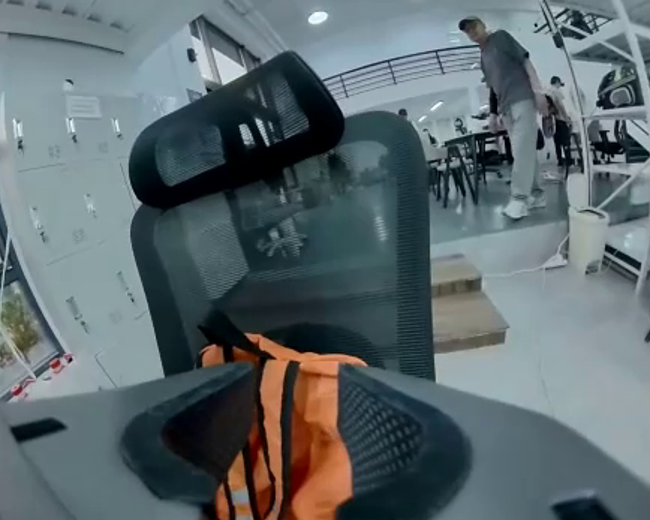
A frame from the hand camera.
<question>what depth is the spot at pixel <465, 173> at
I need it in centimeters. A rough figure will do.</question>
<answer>About 227cm.</answer>
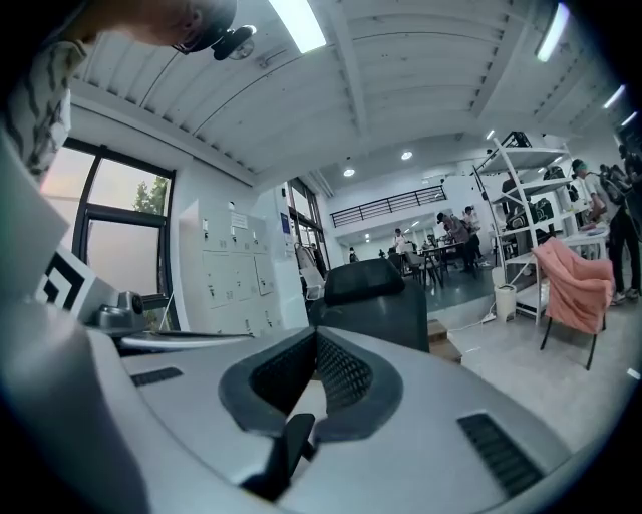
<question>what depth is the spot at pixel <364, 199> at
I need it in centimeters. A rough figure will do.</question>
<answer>About 497cm.</answer>
